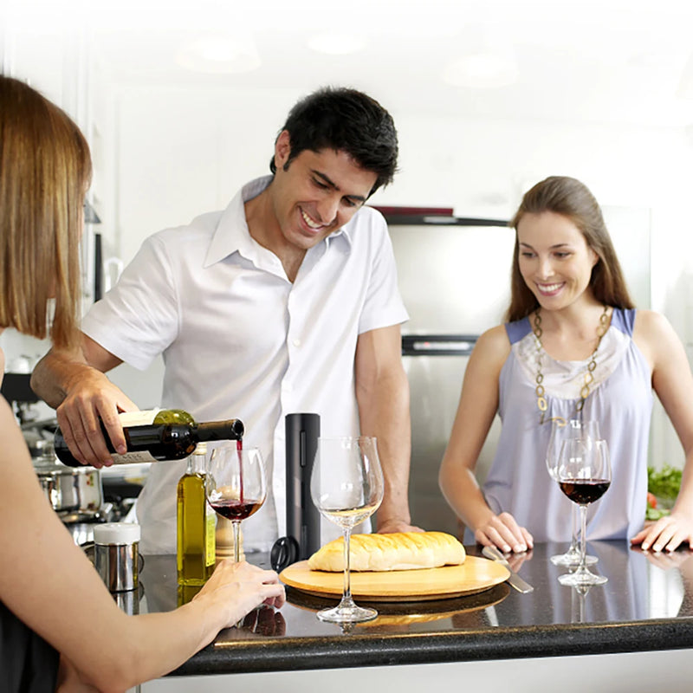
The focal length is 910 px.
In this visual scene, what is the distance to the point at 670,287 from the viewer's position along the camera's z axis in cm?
430

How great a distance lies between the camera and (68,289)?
3.60 ft

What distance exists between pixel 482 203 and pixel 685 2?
1.23 metres

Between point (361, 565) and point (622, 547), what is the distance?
652mm

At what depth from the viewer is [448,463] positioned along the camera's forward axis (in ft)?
7.32

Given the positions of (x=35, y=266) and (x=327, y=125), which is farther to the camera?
(x=327, y=125)

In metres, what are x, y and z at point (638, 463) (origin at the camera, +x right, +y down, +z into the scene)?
(0.69, 0.28, 2.16)

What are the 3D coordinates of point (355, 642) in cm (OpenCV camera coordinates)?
(1, 37, 115)

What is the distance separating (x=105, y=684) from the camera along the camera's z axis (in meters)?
1.03

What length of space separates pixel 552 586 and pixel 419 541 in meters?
0.22

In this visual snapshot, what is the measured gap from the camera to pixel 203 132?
13.1ft

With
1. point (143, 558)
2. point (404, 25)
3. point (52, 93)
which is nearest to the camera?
point (143, 558)

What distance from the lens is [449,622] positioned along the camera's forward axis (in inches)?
47.8

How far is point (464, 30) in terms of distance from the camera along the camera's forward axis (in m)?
3.92

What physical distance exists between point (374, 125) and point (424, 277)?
1944 millimetres

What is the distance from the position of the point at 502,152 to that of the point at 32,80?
209 cm

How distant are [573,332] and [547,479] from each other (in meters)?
0.38

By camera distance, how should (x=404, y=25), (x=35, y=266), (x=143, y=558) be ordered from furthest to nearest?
1. (x=404, y=25)
2. (x=143, y=558)
3. (x=35, y=266)

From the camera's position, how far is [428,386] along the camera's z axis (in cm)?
382

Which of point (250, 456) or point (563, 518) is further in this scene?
point (563, 518)

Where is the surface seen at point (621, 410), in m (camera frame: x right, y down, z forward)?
(0.65, 0.15, 2.14)

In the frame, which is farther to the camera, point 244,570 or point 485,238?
point 485,238

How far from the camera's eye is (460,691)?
1223mm
